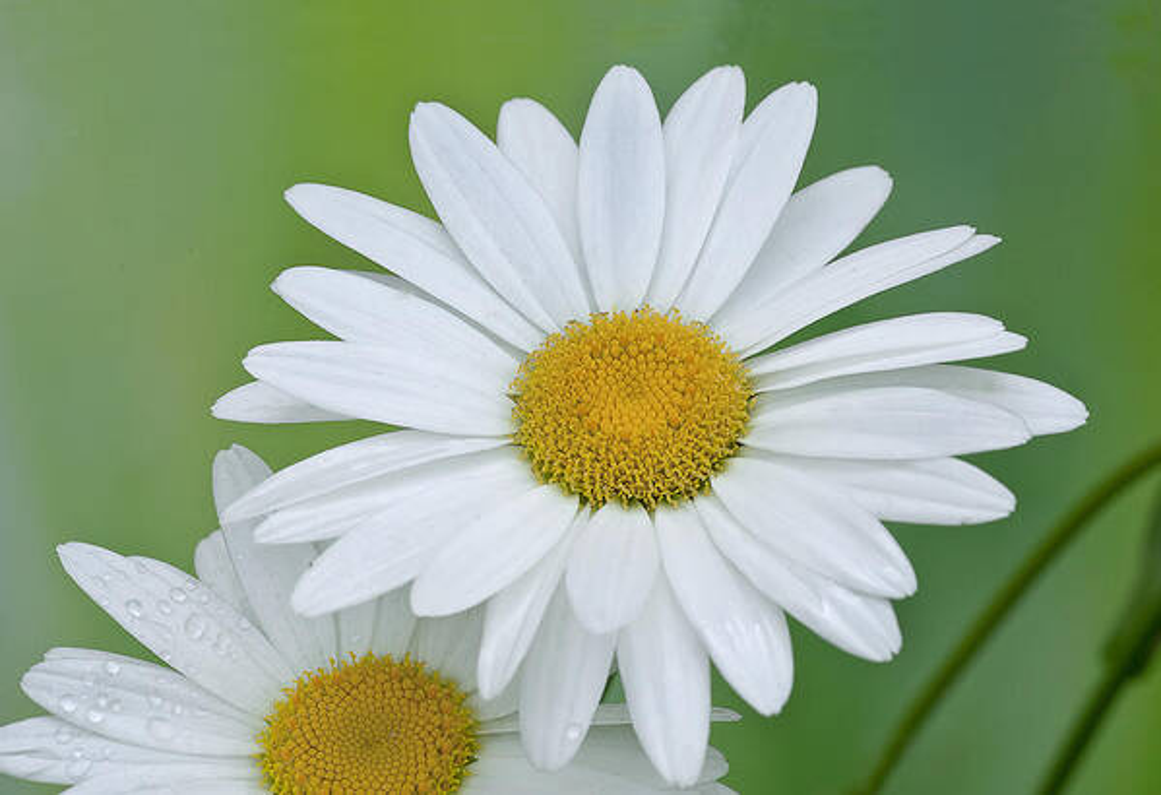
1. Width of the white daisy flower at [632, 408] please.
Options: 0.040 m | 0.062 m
0.062 m
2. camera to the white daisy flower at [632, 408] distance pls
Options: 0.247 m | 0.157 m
0.157 m
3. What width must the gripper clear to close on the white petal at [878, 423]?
0.006 m
